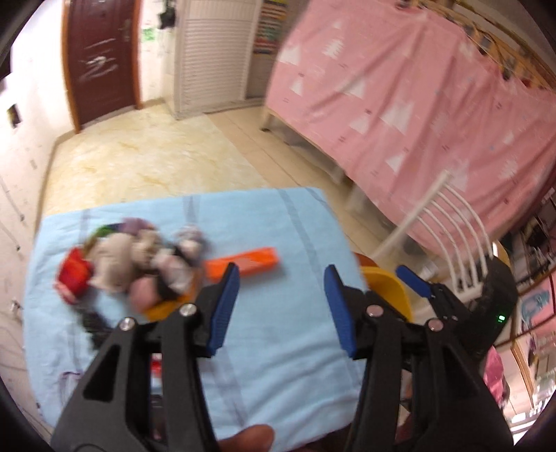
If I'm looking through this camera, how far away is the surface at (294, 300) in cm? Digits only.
27.6
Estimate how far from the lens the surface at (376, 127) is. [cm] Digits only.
118.0
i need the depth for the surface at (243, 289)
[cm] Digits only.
27.1
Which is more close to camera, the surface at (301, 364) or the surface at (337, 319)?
surface at (337, 319)
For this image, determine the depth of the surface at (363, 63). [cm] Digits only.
105.0
